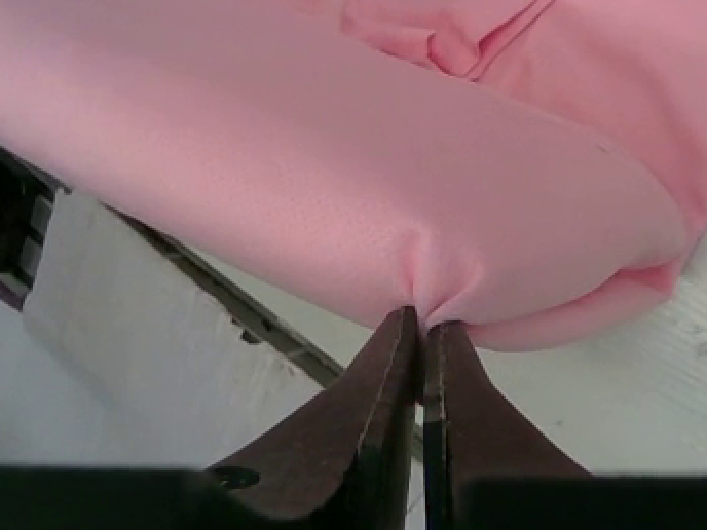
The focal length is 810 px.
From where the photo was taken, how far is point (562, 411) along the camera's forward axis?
0.324 metres

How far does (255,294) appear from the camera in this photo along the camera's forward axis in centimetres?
42.1

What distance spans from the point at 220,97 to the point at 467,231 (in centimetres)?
6.6

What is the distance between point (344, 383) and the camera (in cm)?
10.8

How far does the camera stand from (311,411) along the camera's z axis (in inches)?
3.85

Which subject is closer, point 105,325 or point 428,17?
point 428,17

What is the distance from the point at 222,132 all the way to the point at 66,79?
44mm

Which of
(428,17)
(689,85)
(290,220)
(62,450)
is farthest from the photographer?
(62,450)

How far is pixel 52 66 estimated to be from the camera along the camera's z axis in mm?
194

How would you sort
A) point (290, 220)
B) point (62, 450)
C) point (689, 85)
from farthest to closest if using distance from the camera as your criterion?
point (62, 450) > point (689, 85) > point (290, 220)

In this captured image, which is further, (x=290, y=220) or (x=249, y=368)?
(x=249, y=368)

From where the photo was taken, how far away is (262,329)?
41.8 centimetres

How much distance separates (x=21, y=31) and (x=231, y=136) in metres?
0.070

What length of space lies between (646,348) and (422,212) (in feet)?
0.598

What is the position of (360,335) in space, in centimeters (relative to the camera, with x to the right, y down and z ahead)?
(0.4, 3.3, 38.2)

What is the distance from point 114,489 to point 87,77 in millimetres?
170

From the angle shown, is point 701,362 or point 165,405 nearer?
point 701,362

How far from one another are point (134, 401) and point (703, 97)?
35.3cm

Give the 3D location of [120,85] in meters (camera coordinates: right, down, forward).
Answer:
(-0.052, -0.040, 0.187)

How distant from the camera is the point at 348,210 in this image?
0.158 metres

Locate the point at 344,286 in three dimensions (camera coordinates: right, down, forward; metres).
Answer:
(-0.001, 0.004, 0.159)

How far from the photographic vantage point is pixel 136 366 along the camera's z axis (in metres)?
0.479

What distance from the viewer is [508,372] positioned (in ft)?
1.107
